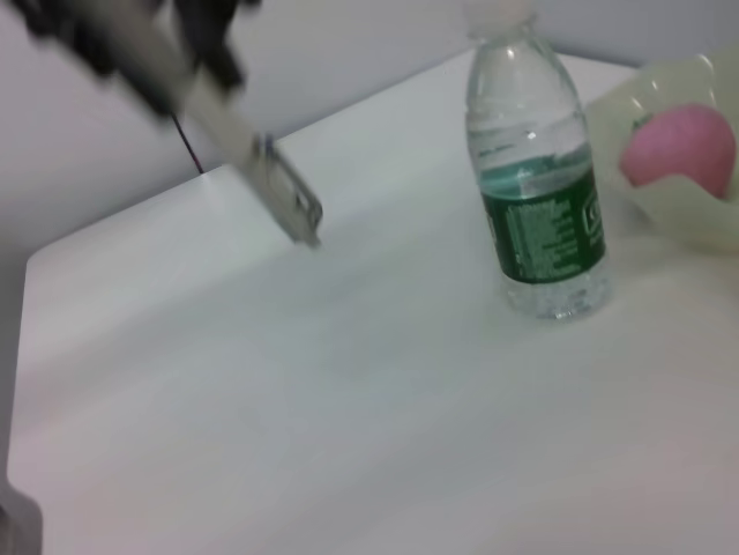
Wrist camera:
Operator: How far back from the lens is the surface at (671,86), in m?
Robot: Around 0.498m
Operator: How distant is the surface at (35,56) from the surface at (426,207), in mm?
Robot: Around 436mm
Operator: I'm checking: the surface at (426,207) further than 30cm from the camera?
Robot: Yes
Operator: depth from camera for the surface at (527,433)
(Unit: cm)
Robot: Around 33.3cm
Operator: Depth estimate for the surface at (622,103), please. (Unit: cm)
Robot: Around 49.4cm
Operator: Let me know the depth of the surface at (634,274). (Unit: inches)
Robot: Around 16.0in
